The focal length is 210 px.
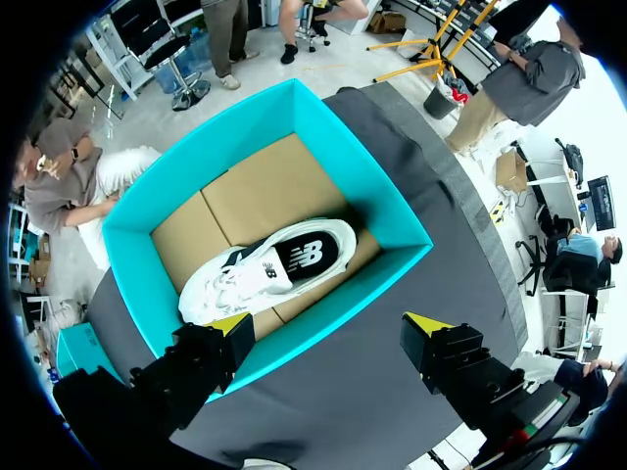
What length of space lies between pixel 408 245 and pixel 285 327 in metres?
0.222

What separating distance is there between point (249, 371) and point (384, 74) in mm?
2089

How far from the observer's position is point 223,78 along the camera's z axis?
3.546 feet

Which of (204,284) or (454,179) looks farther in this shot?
(454,179)

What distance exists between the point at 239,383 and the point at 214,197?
0.298 metres

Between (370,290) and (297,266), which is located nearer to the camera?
(370,290)

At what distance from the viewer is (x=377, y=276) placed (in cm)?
25.2

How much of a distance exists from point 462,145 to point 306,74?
132.3cm

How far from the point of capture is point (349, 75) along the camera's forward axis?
4.239 ft

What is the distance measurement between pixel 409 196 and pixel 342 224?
0.709 ft

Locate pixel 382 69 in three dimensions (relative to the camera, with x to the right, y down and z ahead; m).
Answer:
(0.492, -1.586, 1.356)

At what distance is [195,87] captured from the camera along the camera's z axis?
104.5cm

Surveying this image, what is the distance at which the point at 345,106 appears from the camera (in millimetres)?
383

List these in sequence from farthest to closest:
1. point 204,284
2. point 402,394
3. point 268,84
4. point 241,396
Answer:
1. point 268,84
2. point 402,394
3. point 241,396
4. point 204,284

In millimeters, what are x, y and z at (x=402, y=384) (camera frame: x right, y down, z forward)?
(155, 306, 341)

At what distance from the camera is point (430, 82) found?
1414 millimetres

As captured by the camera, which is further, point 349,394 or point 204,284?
point 349,394

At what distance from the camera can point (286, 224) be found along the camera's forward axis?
337mm

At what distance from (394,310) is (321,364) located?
0.166 meters

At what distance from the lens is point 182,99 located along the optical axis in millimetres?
1054

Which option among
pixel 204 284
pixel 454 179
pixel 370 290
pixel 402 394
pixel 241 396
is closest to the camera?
pixel 370 290

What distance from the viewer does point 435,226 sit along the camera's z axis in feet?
1.254

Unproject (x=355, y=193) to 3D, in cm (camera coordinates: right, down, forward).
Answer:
(4.0, -7.4, 31.4)
